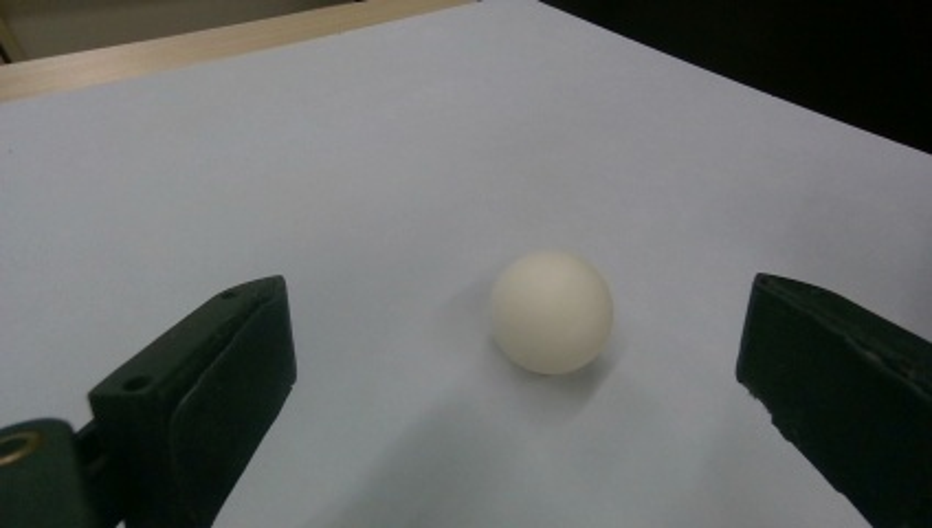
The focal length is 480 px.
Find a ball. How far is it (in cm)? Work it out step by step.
Position in the image: (552, 311)
Opposite edges: (551, 251), (551, 375)
Apparent span = 375 - 251 = 124 px
Actual span ≈ 3.8 cm
Distance from the camera = focal length × actual span / apparent span = 480 × 3.8 / 124 = 14.7 cm
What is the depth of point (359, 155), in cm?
24.3
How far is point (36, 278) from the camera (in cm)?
17.0
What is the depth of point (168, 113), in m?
0.251
